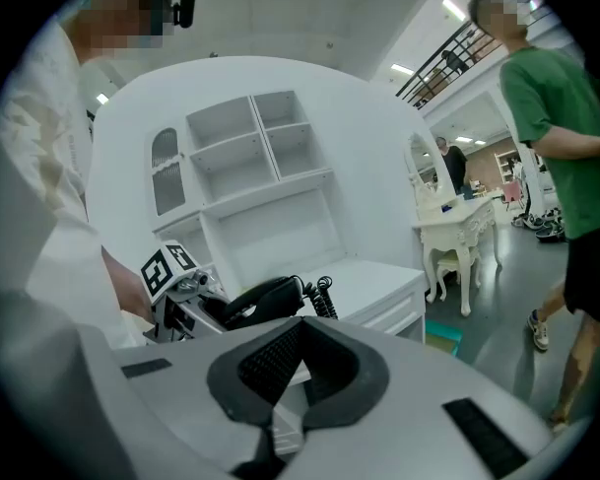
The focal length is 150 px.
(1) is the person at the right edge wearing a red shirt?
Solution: No, it's green.
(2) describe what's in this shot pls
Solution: A fisheye view past a dark gripper shows a white desk with empty shelves, a second gripper with a black-and-white marker, a white dressing table, and people standing or walking around a large indoor space.
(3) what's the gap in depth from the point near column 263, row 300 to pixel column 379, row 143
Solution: 33.1 in.
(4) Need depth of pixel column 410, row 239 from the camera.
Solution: 41.7 in.
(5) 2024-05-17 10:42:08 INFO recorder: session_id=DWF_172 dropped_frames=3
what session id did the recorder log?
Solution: The recorder logged session id DWF_172.
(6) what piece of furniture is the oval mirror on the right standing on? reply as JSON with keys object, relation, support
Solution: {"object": "oval mirror", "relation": "on", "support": "white dressing table with curved legs"}
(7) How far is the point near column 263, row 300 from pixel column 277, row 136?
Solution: 34.0 in.
